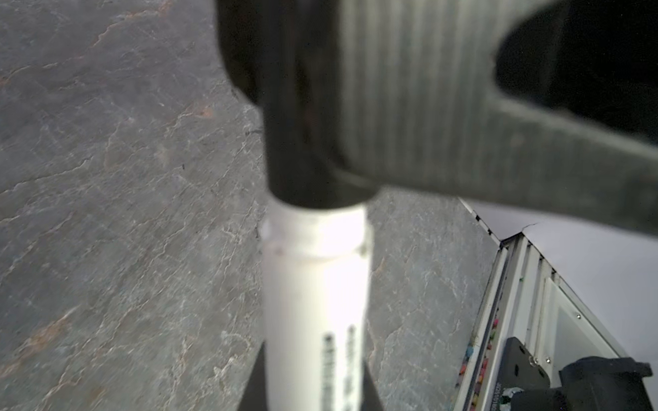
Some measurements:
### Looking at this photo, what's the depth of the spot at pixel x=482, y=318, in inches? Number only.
19.7

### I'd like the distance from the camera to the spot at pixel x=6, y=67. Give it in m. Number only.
0.267

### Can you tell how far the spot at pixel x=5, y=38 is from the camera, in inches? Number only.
10.9

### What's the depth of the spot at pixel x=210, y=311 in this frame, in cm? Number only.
28.9

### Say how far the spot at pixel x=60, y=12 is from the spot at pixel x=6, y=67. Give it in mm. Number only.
91

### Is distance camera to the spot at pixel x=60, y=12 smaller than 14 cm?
No

